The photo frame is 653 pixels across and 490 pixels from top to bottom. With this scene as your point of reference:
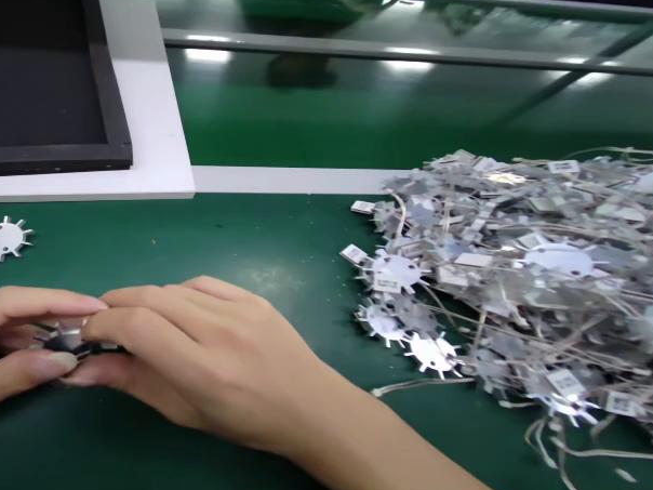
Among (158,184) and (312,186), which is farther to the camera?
(312,186)

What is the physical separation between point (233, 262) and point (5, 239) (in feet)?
0.55

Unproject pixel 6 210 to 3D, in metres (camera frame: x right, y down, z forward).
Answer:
(-0.221, -0.028, 0.179)

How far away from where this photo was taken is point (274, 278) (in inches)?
10.61

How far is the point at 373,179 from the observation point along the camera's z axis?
1.216ft

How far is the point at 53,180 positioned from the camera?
0.20m

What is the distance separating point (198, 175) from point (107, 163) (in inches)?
3.54

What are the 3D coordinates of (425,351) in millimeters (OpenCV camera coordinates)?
(56, 90, 293)

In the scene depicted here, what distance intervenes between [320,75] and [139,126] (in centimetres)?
114.3

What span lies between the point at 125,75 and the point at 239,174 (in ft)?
0.58

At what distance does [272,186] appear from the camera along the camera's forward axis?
1.027ft

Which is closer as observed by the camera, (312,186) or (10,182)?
(10,182)

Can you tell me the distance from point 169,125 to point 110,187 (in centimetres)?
10.3

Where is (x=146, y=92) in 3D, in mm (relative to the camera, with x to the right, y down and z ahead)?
(-153, -193, 269)

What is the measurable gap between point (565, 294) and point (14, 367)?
0.32 metres

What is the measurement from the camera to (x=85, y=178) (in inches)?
8.29

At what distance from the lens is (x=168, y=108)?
0.28 m

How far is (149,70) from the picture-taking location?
28.1 cm

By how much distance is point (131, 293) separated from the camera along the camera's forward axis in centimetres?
13.9

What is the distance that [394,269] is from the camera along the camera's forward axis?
30.0 centimetres
